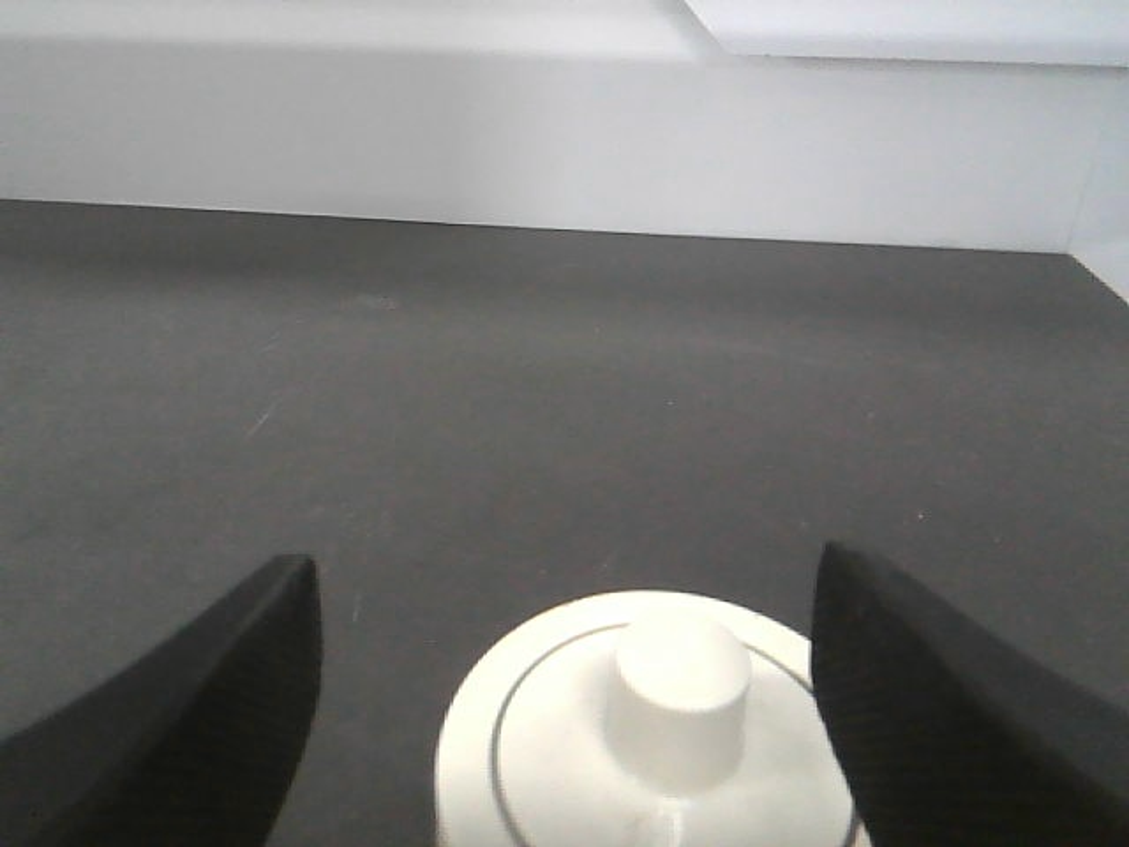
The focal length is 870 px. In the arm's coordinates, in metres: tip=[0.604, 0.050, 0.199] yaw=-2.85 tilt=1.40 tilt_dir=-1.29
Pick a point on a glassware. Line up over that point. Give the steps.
Glassware: pixel (653, 743)
Spot straight below the gripper: (553, 803)
Offset right in the picture ≈ 0.016 m
Offset up in the picture ≈ 0.004 m
Picture right, in the arm's axes = (cos(yaw), sin(yaw)) = (cos(-2.85), sin(-2.85)) = (-0.958, -0.287)
Picture up, in the arm's axes = (-sin(yaw), cos(yaw)) = (0.287, -0.958)
Move = offset right × picture right + offset up × picture up = 0.016 × (-0.958, -0.287) + 0.004 × (0.287, -0.958) = (-0.014, -0.008) m
New position = tip + move = (0.604, 0.050) + (-0.014, -0.008) = (0.590, 0.042) m
Distance to move = √((-0.014)² + (-0.008)²) = 0.016 m
Already lined up (within 0.02 m)? 0.016 < 0.02, so yes
